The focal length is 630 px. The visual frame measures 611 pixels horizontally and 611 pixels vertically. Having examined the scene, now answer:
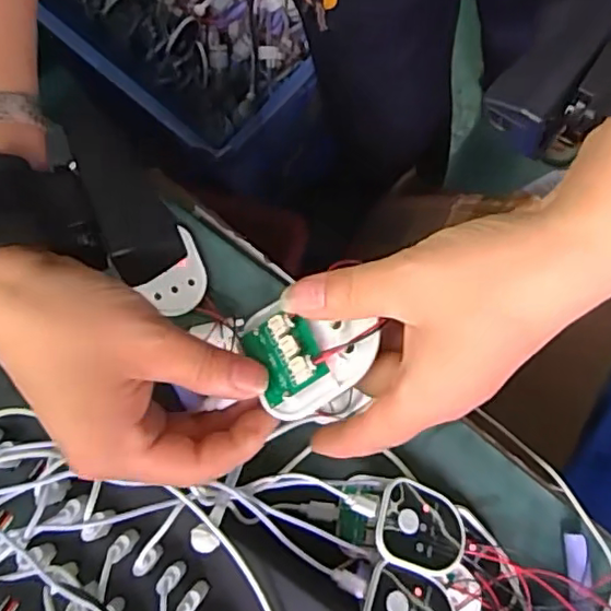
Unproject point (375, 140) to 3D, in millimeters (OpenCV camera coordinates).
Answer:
(106, -243, 910)

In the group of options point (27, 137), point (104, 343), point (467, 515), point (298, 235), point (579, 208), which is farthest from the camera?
point (298, 235)

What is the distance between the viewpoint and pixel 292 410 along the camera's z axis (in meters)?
0.26

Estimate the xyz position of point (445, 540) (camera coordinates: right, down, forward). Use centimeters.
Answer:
(8.6, 14.2, 38.4)

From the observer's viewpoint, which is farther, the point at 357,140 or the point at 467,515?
the point at 357,140

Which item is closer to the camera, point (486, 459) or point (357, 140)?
point (486, 459)

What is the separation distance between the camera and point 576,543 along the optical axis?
39.5 centimetres

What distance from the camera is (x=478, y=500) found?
420 millimetres

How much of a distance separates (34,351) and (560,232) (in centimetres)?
18.1

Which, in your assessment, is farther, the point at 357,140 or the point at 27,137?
the point at 357,140

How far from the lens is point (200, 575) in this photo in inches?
13.36

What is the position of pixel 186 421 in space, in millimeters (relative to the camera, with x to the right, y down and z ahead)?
(-46, 46, 263)

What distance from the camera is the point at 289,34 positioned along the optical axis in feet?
2.77

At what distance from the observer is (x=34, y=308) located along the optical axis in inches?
8.95

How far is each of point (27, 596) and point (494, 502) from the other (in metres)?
0.28

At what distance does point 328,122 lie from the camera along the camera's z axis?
92.1 cm

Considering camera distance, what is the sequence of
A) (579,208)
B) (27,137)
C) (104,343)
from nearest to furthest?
1. (579,208)
2. (104,343)
3. (27,137)

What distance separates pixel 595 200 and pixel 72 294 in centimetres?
17.9

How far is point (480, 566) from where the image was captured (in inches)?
15.70

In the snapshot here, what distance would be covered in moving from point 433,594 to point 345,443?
17.4 centimetres

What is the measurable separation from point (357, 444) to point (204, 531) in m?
0.12

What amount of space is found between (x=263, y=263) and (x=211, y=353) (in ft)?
0.66

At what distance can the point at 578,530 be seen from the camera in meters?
0.40
